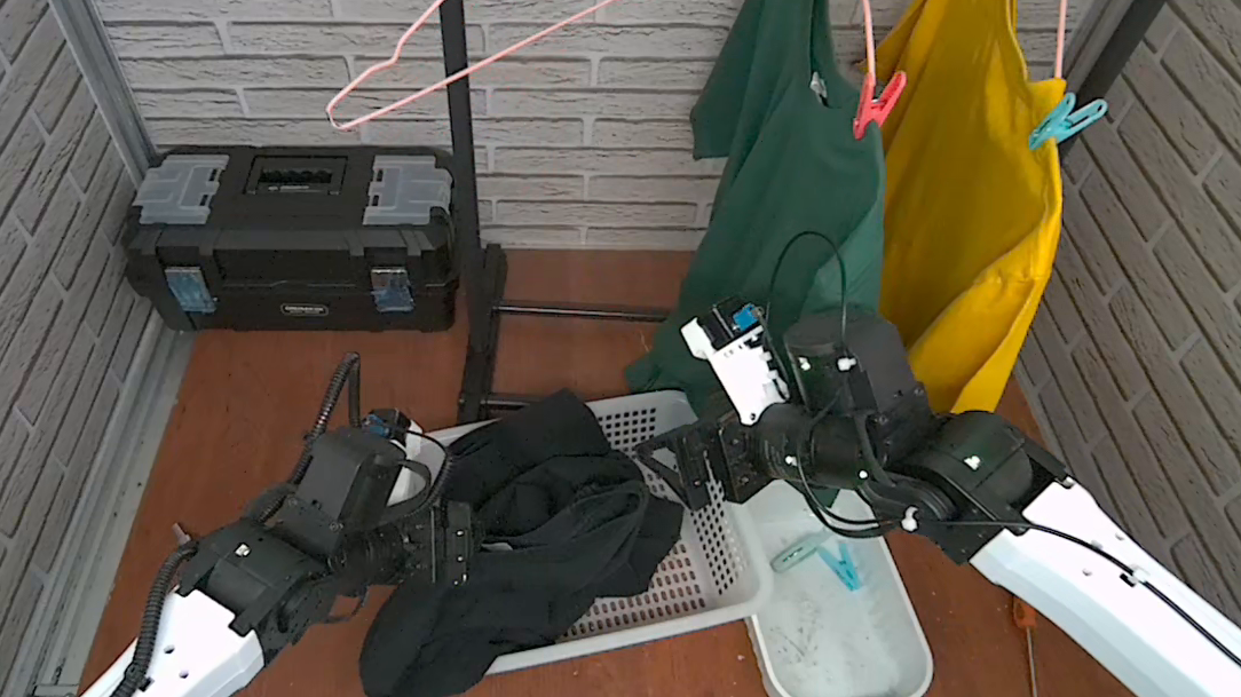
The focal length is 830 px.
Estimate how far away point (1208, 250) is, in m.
0.83
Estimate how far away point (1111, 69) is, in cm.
71.3
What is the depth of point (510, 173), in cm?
117.4
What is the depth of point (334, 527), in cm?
57.7
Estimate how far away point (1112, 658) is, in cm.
45.5
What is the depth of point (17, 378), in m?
0.88
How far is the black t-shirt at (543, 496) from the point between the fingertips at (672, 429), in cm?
21.7
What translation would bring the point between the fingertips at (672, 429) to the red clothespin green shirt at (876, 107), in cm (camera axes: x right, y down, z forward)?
11.6, -24.0, -15.0
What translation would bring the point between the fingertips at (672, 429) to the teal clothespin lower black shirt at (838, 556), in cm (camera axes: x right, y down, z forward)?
22.1, 16.7, 21.1
